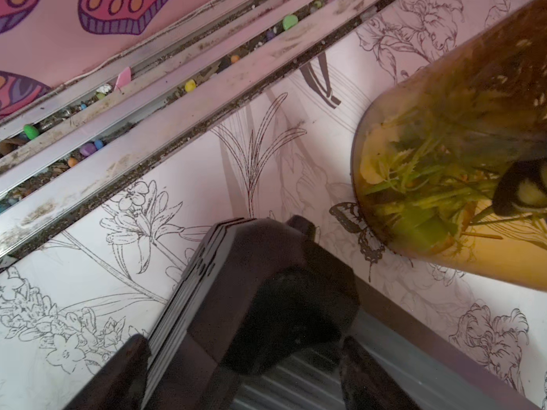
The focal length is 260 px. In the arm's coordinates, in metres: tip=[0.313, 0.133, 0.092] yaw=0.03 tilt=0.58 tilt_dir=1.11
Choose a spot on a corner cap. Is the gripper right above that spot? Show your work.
Corner cap: at (268, 297)
Spot straight below the gripper: (246, 350)
Offset right in the image ≈ 0.005 m
Offset up in the image ≈ 0.020 m
Image right, in the arm's axes = (cos(yaw), sin(yaw)) = (cos(0.03), sin(0.03)) = (1.000, 0.030)
Image up, in the arm's axes = (-sin(yaw), cos(yaw)) = (-0.030, 1.000)
Move = offset right * image right + offset up * image up = 0.005 * (1.000, 0.030) + 0.020 * (-0.030, 1.000) = (0.004, 0.020) m
Target = tip + move = (0.313, 0.133) + (0.004, 0.020) = (0.317, 0.153) m
Length of the move = sqrt(0.004^2 + 0.020^2) = 0.02040 m
Lined up (within 0.02 m)? 0.02040 >= 0.02, so no
